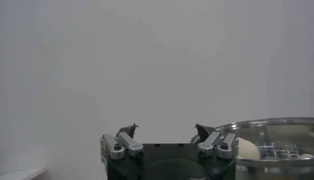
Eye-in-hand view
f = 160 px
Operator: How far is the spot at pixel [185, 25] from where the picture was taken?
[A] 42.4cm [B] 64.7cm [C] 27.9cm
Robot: B
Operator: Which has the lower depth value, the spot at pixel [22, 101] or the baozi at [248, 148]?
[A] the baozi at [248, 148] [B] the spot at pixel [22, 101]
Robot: A
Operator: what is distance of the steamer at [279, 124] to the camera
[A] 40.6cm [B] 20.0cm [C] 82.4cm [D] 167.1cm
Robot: A
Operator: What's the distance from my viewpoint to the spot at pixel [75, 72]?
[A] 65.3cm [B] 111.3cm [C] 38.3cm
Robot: A
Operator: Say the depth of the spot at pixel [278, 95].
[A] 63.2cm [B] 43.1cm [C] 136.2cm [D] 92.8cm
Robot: A
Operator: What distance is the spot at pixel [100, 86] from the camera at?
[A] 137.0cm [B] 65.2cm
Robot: B
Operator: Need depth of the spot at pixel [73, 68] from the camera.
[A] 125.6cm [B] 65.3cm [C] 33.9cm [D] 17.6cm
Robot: B
